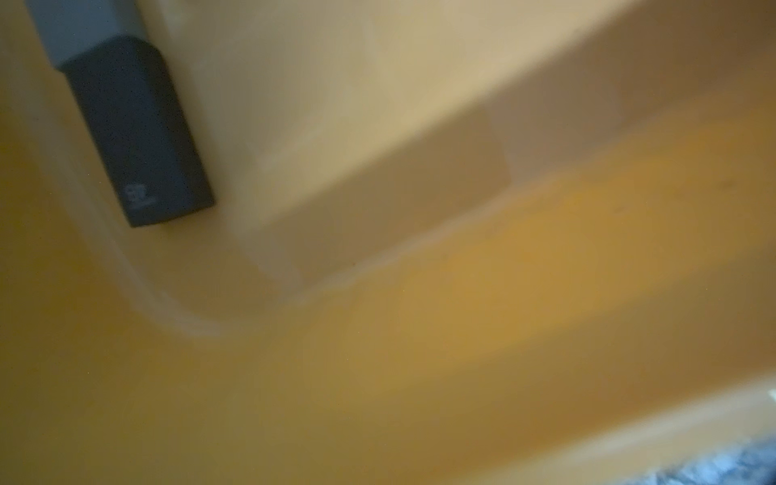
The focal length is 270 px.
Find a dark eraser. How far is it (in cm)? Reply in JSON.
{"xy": [139, 139], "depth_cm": 7.5}
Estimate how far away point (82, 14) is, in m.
0.070
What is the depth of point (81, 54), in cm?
7.2
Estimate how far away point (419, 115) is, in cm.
7.5
